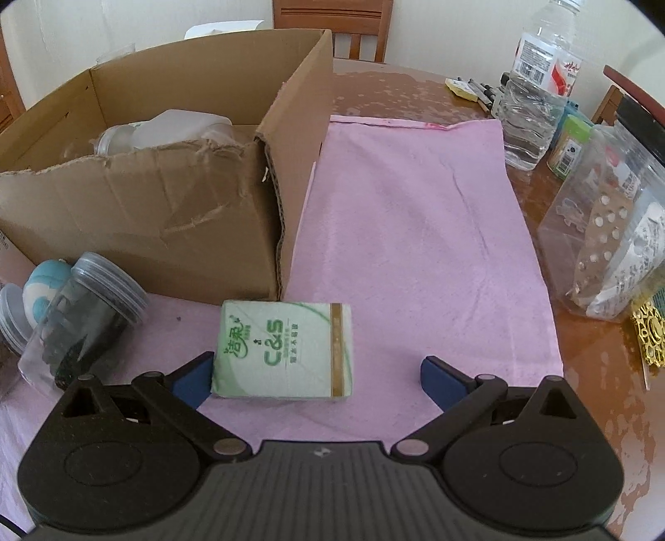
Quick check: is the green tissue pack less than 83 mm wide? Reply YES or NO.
YES

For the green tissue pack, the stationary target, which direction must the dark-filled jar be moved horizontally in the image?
Right

